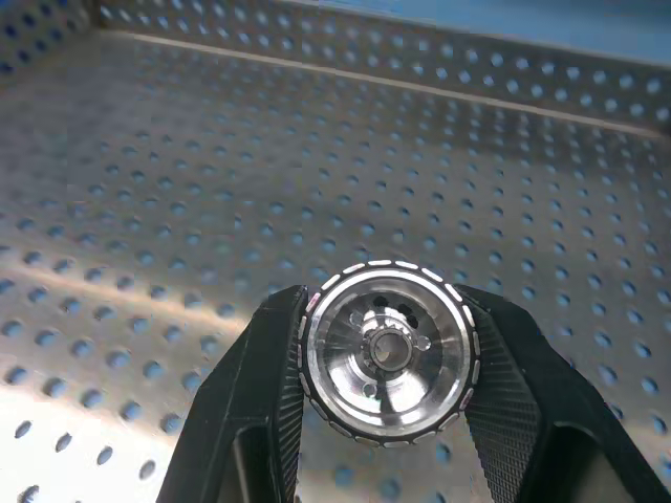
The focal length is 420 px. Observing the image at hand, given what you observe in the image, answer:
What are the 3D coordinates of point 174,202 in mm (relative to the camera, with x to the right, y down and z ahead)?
(-86, -26, 229)

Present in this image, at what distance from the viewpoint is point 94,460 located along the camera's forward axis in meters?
0.147

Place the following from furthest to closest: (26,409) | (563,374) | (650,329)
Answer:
1. (650,329)
2. (26,409)
3. (563,374)

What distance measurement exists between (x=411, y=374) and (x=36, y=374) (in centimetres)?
16.0

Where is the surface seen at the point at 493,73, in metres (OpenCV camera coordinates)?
(0.117, -0.124, 0.291)

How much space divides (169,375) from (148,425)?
0.067 feet

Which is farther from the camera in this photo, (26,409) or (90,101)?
(90,101)

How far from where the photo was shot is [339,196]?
242 mm

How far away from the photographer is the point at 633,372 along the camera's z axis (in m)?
0.183

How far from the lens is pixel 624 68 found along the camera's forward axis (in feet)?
0.893

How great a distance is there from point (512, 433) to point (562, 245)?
19.4cm

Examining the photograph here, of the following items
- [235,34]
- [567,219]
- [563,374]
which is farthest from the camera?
[235,34]

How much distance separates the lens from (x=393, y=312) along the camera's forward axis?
8.6 cm

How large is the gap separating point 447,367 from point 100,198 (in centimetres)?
21.5

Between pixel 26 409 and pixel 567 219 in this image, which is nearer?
pixel 26 409

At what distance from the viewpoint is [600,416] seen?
57 millimetres

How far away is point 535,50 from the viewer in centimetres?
27.5

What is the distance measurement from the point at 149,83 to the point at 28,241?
14.7 centimetres

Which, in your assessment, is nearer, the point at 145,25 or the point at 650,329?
the point at 650,329

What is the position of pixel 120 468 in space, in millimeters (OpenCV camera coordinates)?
(-75, 79, 146)

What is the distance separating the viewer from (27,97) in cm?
27.0

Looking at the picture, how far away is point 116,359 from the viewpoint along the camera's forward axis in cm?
17.1

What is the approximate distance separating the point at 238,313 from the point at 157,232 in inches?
2.62
